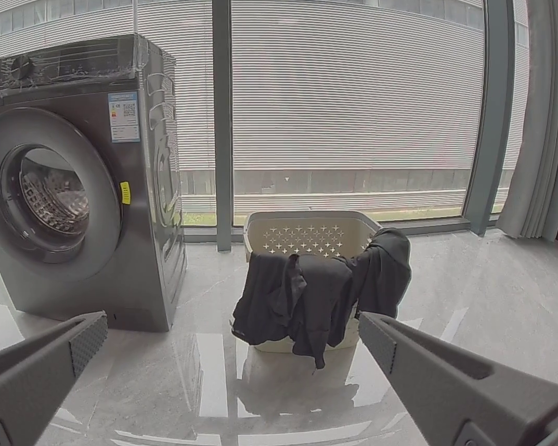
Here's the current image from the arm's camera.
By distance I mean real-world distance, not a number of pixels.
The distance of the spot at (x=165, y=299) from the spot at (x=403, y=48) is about 146.2 centimeters.
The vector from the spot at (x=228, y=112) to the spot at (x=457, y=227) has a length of 147.1 centimeters.
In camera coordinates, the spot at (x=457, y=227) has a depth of 154.1 centimeters.
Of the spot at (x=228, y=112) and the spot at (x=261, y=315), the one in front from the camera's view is the spot at (x=261, y=315).
